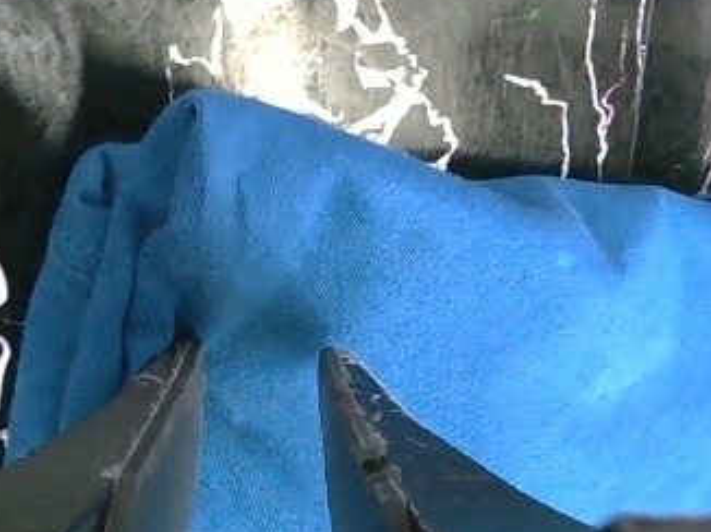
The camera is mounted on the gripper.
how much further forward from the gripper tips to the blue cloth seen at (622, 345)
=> ~1.1 inches
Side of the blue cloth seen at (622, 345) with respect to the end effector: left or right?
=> Right
